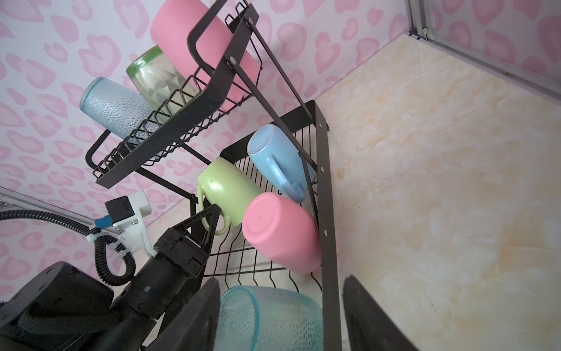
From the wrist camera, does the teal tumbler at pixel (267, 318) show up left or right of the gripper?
My answer: left.
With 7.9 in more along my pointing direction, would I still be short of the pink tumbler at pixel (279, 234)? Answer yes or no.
No.
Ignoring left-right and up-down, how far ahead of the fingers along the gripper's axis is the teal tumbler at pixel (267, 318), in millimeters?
Close to 32 mm.
